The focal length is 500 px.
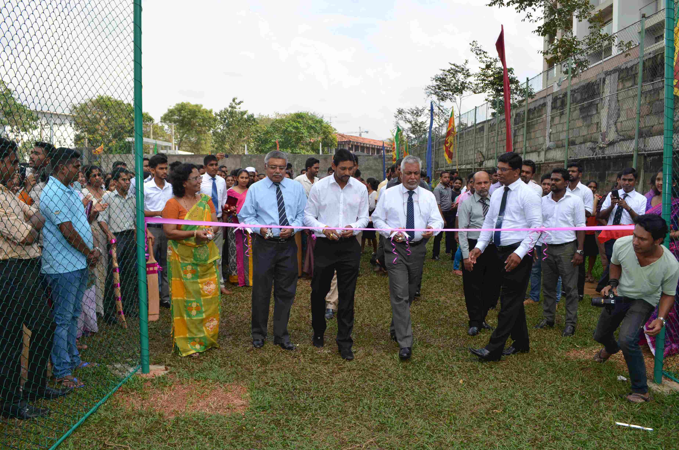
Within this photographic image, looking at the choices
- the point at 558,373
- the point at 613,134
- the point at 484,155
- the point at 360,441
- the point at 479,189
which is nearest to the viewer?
the point at 360,441

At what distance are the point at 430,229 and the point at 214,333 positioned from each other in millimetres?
2374

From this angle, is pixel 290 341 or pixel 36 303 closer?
pixel 36 303

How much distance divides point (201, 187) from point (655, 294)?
600 cm

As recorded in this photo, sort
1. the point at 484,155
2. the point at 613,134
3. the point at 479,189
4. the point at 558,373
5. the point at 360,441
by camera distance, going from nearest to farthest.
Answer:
the point at 360,441, the point at 558,373, the point at 479,189, the point at 613,134, the point at 484,155

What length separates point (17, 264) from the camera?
3.41m

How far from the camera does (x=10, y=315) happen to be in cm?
336

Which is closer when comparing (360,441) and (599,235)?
(360,441)

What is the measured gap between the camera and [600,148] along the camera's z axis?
10.0 metres

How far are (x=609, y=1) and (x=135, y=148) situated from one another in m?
24.6

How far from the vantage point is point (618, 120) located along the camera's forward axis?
941 centimetres

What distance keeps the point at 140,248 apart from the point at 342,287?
1.90m

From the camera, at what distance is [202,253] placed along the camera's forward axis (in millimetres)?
4914

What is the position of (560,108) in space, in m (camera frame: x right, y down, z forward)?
(5.20, -2.74, 11.86)

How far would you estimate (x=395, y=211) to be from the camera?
16.3 ft

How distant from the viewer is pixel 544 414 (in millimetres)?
3727

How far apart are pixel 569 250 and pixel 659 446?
272 cm

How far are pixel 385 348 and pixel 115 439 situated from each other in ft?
8.82

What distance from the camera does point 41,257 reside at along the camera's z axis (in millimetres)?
3641

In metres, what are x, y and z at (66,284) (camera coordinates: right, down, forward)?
(-2.06, 0.45, 3.80)

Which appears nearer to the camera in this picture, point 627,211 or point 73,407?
point 73,407

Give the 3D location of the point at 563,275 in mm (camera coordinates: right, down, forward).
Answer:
(2522, 568, 5668)

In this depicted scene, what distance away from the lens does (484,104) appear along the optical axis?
17391 mm
